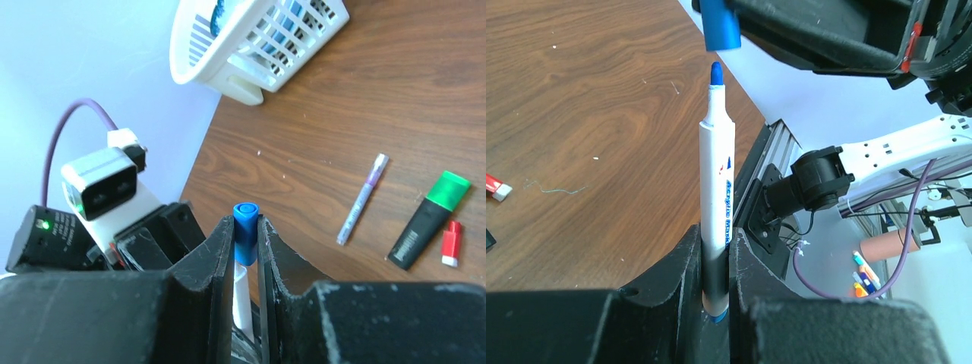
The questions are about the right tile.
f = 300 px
1. Looking at the white pen at (715, 189), how wide is it?
1.2 cm
2. How far is the white pen at (715, 189) from where the picture was taken?
10.6 cm
